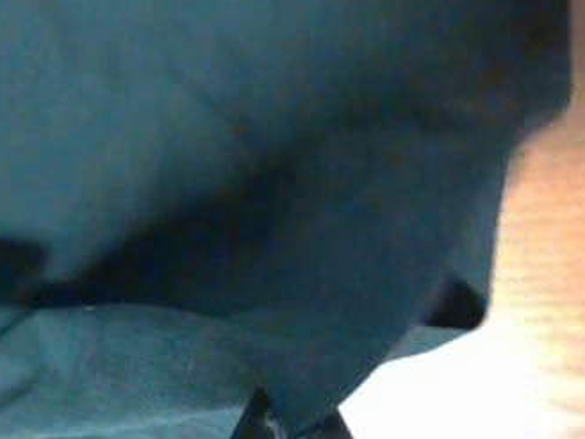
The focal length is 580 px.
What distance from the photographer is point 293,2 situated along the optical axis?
229 mm

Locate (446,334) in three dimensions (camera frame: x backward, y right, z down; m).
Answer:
(-0.221, 0.059, 0.044)

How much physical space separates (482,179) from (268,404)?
155mm

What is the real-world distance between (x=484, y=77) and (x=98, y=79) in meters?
0.161

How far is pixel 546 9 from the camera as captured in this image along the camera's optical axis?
21.0 centimetres

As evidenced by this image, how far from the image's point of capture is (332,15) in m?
0.226

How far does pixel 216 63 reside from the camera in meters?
0.240

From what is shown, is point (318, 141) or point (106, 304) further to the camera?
point (106, 304)

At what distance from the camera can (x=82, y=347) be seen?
0.825ft

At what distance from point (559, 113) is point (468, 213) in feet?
0.162

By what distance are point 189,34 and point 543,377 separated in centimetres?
19.5

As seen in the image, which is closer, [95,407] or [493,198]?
[493,198]

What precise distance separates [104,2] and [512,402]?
234 millimetres

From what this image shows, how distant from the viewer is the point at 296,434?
2.97 inches

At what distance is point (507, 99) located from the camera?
0.704ft

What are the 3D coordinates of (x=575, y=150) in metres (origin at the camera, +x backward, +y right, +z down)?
(-0.211, 0.104, -0.025)

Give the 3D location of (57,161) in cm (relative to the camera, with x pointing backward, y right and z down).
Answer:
(-26.1, -10.6, -2.6)

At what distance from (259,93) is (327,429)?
17.9cm

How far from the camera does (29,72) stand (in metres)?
0.261

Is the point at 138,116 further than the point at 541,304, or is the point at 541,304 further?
the point at 138,116

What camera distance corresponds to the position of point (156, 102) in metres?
0.248
